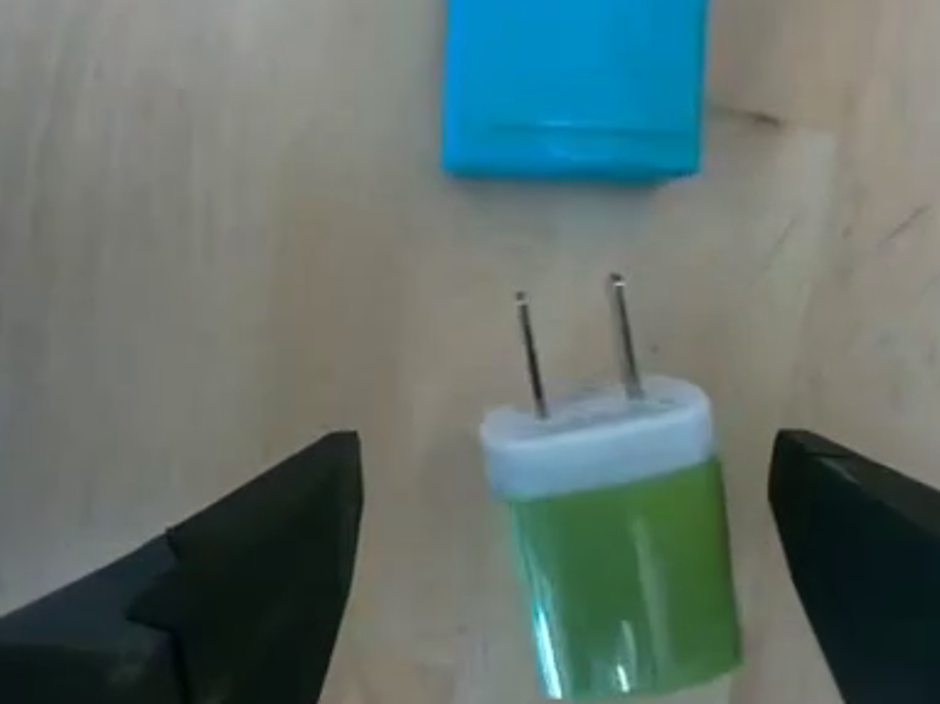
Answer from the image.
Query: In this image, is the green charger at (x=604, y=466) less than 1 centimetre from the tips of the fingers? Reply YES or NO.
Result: NO
